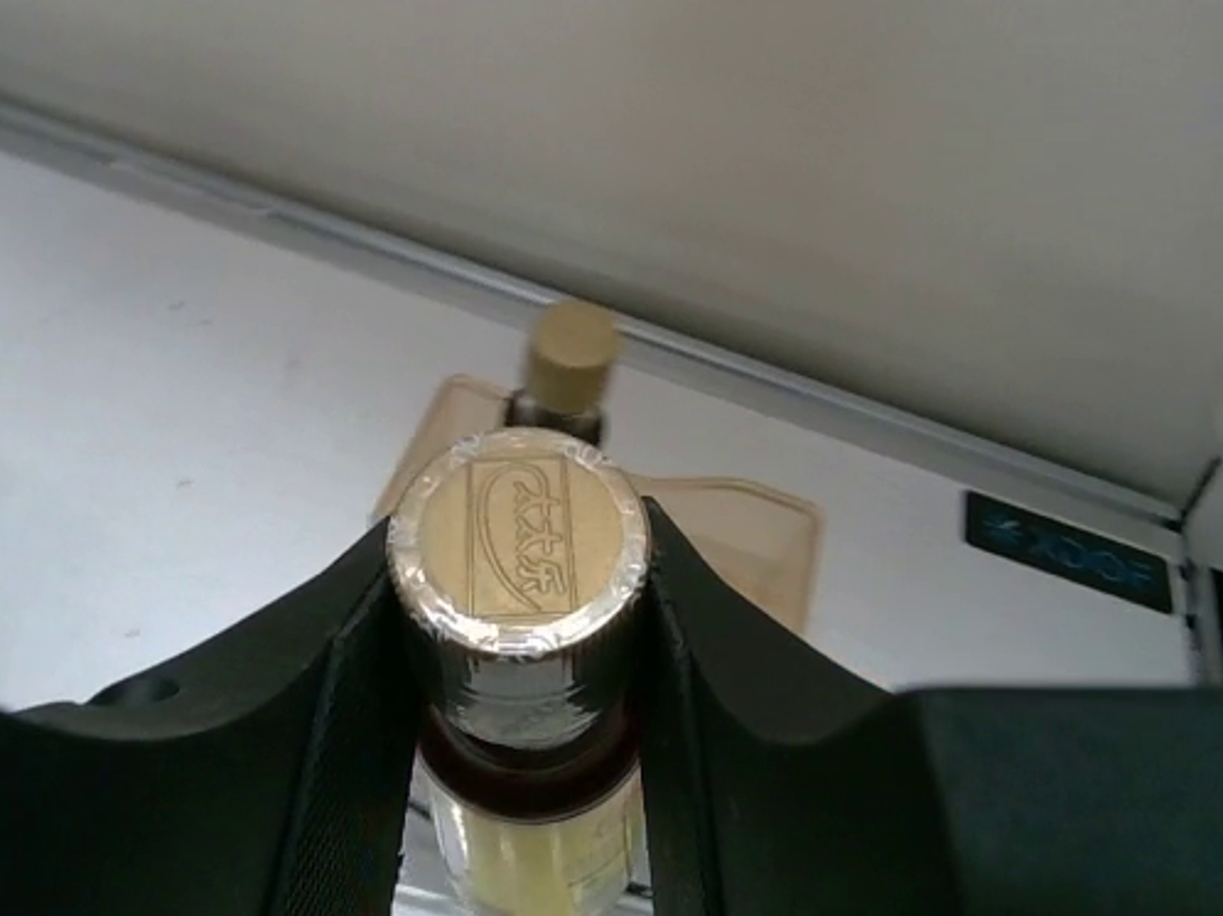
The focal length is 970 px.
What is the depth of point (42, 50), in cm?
52.8
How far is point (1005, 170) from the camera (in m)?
0.433
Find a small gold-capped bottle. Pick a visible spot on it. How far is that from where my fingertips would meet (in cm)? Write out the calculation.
Where the fingertips would meet: pixel (532, 519), depth ≈ 14.9 cm
Small gold-capped bottle: pixel (519, 534), depth ≈ 10.4 cm
Forward = object depth - fingertip depth = 10.4 - 14.9 = -4.5 cm
Right of the fingertips ≈ 0.1 cm
Down from the fingertips ≈ -0.3 cm
Total distance = sqrt(forward^2 + right^2 + down^2) = sqrt((-4.5)^2 + 0.1^2 + (-0.3)^2) = 4.5 cm
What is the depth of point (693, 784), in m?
0.076
